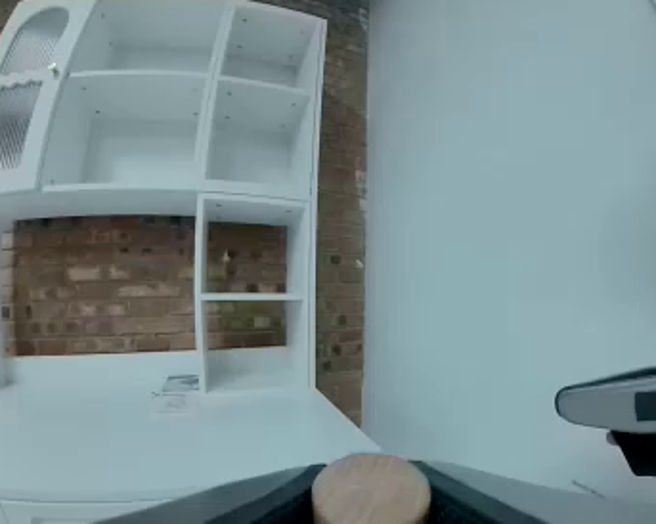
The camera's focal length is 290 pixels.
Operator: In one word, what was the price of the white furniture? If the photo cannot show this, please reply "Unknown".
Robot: Unknown
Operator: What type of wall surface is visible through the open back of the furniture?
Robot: The visible wall surface is brick.
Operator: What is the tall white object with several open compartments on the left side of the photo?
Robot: It is a white shelving unit.
Operator: Work out how far point (326, 387) is from point (551, 305). Use centimetres.
Robot: 86.2
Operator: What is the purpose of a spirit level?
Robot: A spirit level is used to check whether a surface is perfectly horizontal or vertical.
Operator: Given point (326, 387) and point (350, 73), return the one farther from the camera.
Robot: point (350, 73)
Operator: Estimate, in the real 3D scene, the distance from point (350, 73) to the table at (106, 440). Use centimetres.
Robot: 151.1
